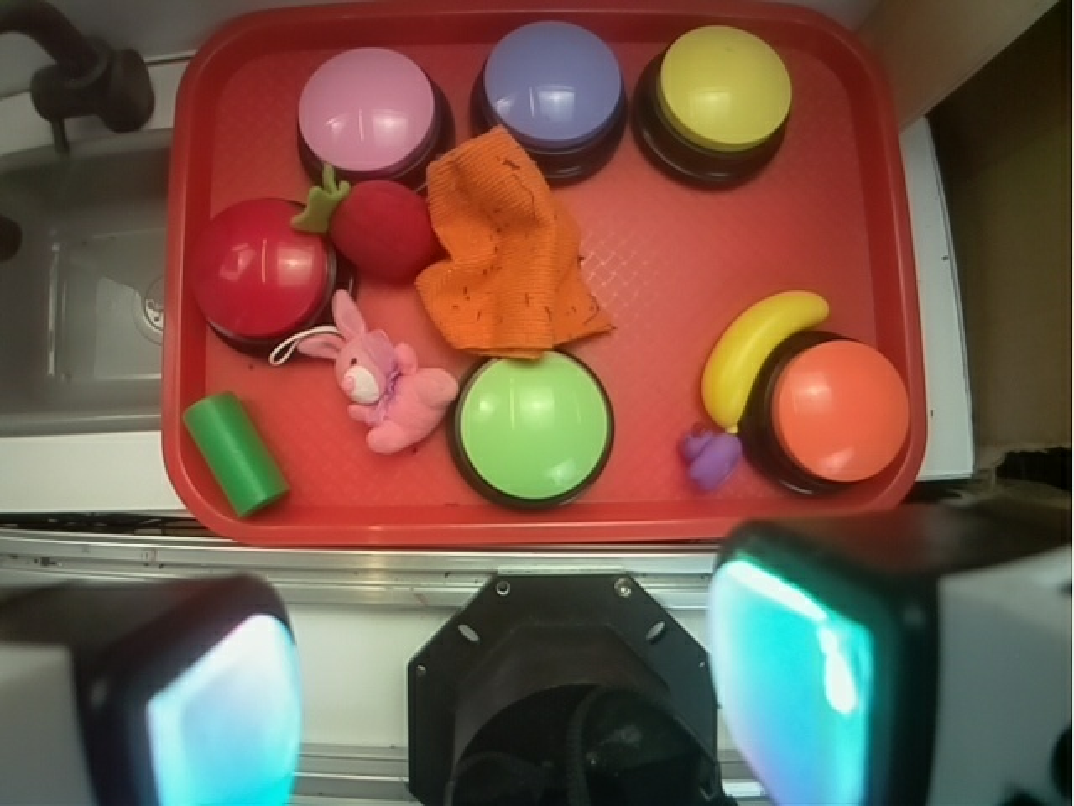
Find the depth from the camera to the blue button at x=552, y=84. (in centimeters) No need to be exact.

27

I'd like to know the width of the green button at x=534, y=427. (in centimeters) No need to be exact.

8

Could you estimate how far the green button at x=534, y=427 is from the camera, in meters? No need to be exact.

0.26

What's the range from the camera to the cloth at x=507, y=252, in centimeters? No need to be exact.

25

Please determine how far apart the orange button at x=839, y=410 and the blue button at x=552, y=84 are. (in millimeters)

212

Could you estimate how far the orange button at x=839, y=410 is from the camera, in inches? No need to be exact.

10

